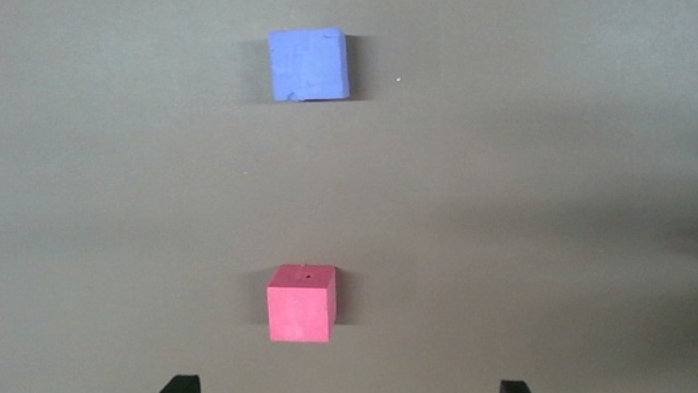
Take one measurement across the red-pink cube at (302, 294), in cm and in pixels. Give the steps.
True size ≈ 7.9 cm
Edges: (302, 265), (302, 341)
Size in the image = 341 − 265 = 76 px
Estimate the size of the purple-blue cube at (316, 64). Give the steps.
True size ≈ 6.5 cm
Edges: (272, 67), (346, 62)
Size in the image = √((346 − 272)² + (67 − 62)²) = 74 px
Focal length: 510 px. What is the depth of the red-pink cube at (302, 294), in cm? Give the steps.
Distance from the camera = focal length × true size / size in the image = 510 × 7.9 / 76 = 53.0 cm
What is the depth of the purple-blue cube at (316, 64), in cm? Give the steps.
Distance from the camera = focal length × true size / size in the image = 510 × 6.5 / 74 = 44.8 cm
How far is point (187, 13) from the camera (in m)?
0.487
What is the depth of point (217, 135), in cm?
51.7
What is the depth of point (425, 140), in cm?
51.0
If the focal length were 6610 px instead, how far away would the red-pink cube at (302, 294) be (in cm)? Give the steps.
Distance from the camera = focal length × true size / size in the image = 6610 × 7.9 / 76 = 687.1 cm
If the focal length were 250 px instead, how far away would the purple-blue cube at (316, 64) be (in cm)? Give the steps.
Distance from the camera = focal length × true size / size in the image = 250 × 6.5 / 74 = 22.0 cm
